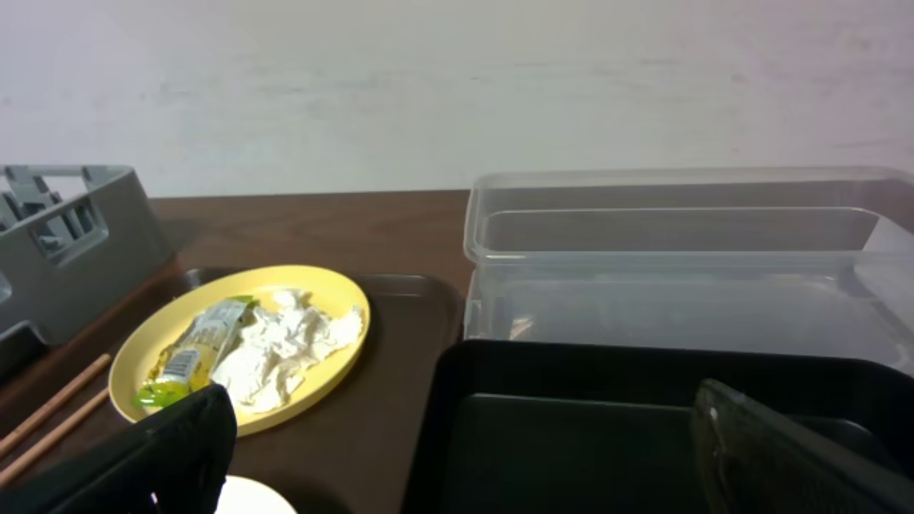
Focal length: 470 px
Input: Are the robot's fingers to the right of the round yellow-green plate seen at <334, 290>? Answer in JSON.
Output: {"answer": true}
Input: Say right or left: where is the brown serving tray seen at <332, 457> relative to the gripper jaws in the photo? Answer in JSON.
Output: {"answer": "left"}
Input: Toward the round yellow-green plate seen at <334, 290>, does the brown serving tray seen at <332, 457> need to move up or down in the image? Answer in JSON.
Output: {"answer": "up"}
